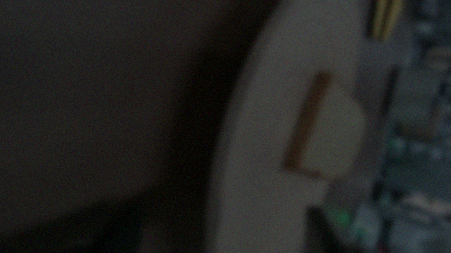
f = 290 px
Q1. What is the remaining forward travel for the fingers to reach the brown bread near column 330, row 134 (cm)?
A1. 17.7 centimeters or so.

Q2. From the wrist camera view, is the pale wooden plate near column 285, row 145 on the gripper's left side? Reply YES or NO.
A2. NO.

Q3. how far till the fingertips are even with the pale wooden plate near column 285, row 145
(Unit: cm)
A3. 13.2 centimeters in the pointing direction.

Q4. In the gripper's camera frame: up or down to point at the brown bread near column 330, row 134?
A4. Up.

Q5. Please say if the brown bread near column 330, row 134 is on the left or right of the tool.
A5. Right!

